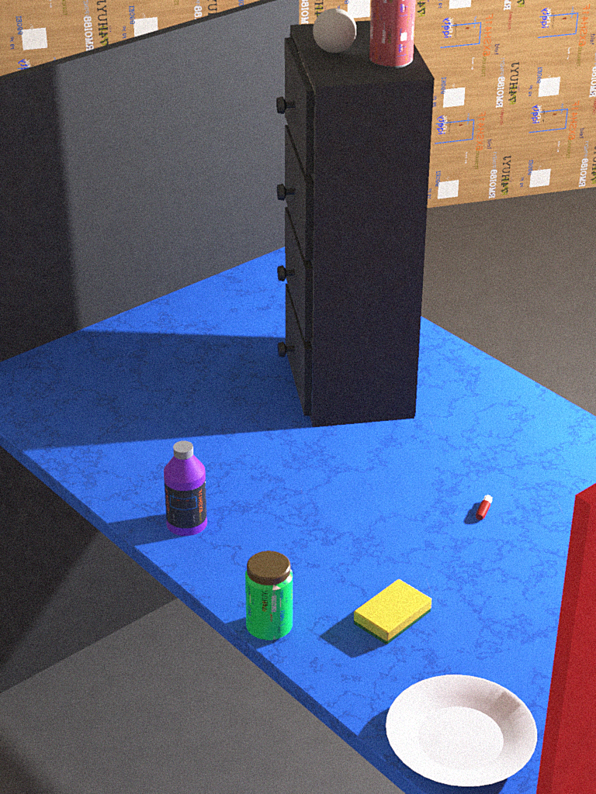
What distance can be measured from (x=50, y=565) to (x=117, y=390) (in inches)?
21.89

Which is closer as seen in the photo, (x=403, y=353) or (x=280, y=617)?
(x=280, y=617)

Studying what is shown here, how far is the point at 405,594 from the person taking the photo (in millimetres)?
2258

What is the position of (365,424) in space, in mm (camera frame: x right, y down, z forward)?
(116, 47, 2653)

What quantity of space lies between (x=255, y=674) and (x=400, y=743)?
4.062ft

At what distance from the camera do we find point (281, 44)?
9.574 ft

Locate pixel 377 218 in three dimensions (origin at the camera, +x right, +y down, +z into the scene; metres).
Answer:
(0.125, -0.280, 2.436)

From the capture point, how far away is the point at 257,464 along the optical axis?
100.69 inches

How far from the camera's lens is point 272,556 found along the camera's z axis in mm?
2183

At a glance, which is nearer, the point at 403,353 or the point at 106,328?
the point at 403,353

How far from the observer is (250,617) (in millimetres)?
2200

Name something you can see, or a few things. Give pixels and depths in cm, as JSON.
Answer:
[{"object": "plate", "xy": [461, 730], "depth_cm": 206.7}, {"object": "plug", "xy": [483, 508], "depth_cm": 244.2}]

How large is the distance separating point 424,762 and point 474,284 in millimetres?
2708

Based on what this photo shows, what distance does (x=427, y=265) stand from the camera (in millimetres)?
4669

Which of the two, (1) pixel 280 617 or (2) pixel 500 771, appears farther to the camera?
(1) pixel 280 617

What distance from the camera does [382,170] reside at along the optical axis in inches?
94.09

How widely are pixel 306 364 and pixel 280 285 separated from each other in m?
0.48

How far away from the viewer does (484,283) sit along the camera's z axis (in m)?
4.58
